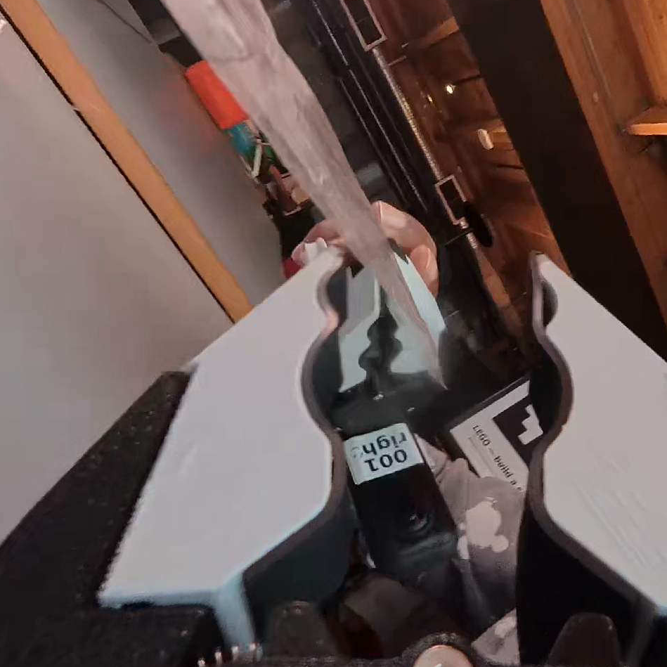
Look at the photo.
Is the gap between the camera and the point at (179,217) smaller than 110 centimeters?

yes

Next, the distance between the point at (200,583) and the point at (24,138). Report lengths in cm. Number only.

45.9

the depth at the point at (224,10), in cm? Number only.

11.5

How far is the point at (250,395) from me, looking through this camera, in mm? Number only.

94

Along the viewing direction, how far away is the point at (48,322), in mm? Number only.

335

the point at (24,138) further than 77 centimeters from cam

no

